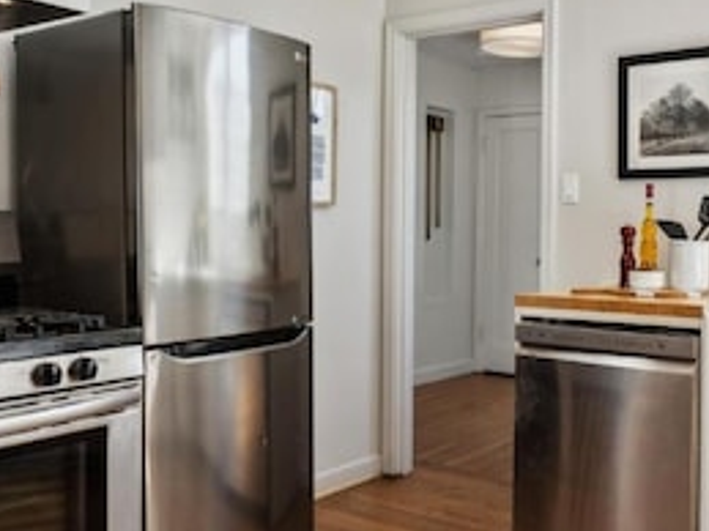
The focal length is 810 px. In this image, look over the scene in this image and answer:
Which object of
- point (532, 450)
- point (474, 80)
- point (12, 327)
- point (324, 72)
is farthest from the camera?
point (474, 80)

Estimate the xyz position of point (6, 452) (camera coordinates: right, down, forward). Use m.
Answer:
(-0.73, 0.41, 2.05)

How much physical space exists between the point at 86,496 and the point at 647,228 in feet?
6.15

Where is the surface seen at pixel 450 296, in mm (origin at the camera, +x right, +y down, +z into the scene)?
(783, 245, 6355)

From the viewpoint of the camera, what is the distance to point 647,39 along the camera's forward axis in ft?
9.77

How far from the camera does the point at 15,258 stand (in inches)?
106

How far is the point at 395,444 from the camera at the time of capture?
3.91 m

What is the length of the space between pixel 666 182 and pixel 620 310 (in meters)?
0.81

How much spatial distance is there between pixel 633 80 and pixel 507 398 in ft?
9.82

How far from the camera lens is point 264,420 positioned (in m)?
2.59

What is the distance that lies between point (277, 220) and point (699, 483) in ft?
4.92

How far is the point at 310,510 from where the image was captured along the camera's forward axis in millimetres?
2756

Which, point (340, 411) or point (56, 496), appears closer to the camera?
point (56, 496)

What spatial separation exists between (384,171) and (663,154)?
141 cm

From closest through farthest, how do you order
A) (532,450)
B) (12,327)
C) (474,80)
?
(12,327) < (532,450) < (474,80)

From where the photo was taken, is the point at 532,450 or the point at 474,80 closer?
the point at 532,450

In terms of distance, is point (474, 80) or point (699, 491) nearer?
point (699, 491)

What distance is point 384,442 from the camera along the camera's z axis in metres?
3.95

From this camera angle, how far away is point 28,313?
2.48 meters

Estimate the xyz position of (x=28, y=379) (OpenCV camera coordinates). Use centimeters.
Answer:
(-69, 25, 205)

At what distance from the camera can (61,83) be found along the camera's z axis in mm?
2582

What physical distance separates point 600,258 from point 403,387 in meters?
1.22

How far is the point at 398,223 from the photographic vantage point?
12.7ft
